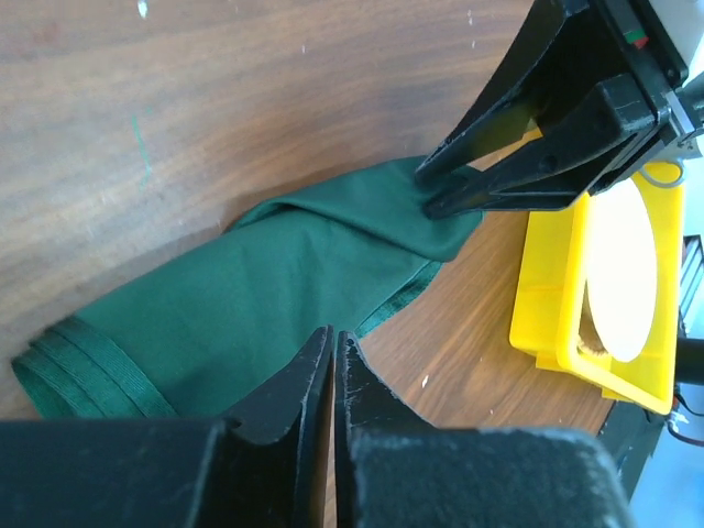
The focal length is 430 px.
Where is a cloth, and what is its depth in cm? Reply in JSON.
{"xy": [338, 252], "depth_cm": 23.6}
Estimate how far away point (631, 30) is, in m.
0.159
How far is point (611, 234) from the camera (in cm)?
43.0
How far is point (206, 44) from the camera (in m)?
0.218
